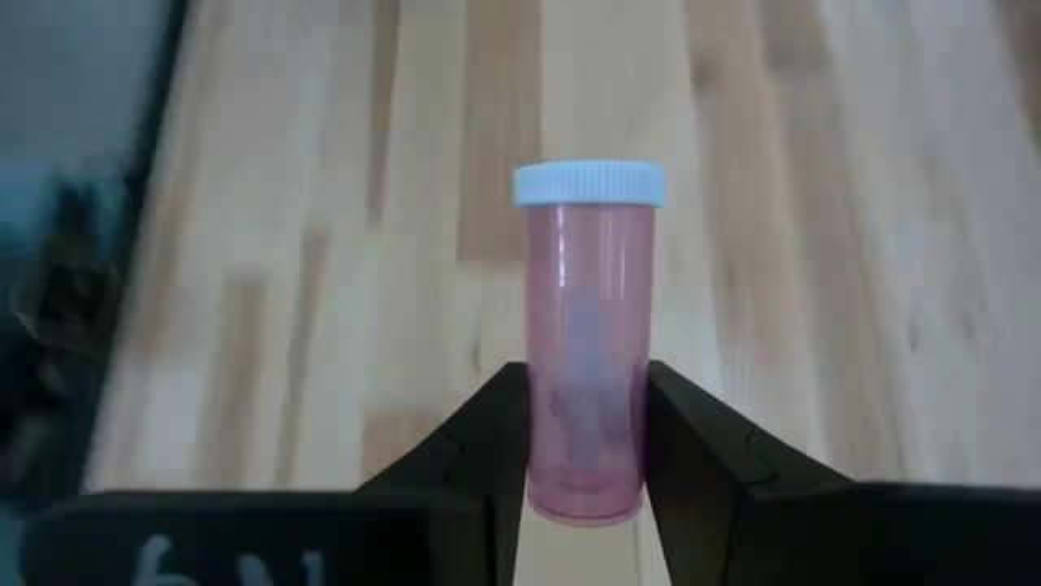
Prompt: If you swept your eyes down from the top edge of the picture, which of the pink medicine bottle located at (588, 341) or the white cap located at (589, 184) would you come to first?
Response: The white cap.

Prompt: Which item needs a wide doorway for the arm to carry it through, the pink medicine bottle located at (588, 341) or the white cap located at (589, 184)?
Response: The pink medicine bottle.

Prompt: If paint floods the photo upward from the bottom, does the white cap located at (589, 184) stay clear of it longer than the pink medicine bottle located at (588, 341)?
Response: Yes.

